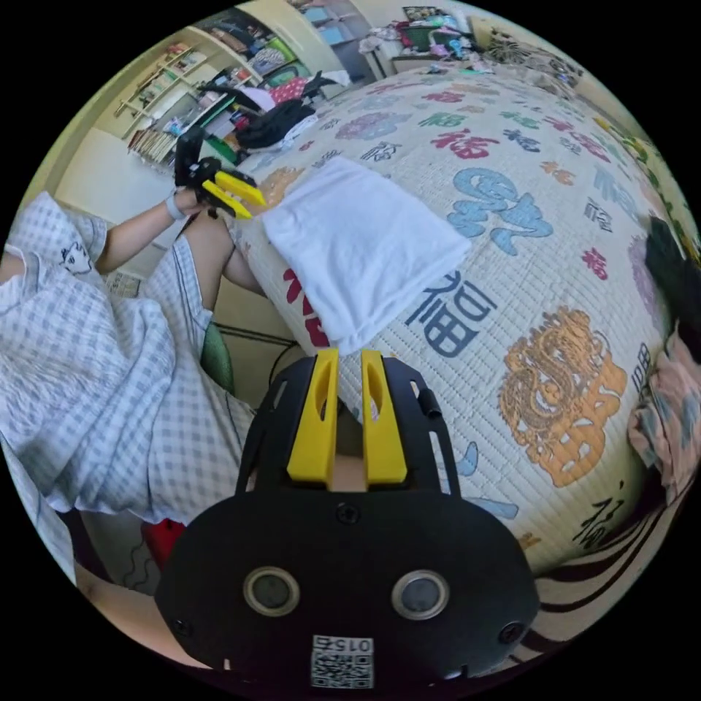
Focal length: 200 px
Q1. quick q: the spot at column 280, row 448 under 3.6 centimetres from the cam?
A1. no

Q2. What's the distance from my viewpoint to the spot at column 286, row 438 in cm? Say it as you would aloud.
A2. seven centimetres

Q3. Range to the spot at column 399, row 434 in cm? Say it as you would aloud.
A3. seven centimetres

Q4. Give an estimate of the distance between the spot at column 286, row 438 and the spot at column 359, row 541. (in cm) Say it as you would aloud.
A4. four centimetres

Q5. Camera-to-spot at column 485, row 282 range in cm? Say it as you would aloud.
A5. eighteen centimetres

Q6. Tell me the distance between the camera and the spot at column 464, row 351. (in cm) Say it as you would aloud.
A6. eighteen centimetres

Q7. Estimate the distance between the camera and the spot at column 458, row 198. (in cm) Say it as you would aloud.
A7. twenty centimetres

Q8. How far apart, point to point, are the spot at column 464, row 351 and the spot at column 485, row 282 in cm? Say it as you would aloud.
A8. eight centimetres

